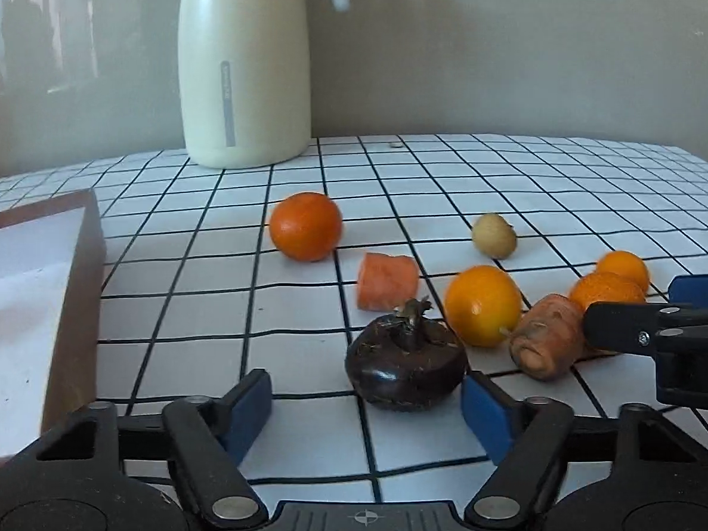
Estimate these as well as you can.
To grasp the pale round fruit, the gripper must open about 29 millimeters.
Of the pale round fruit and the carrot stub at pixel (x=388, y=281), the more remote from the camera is the pale round fruit.
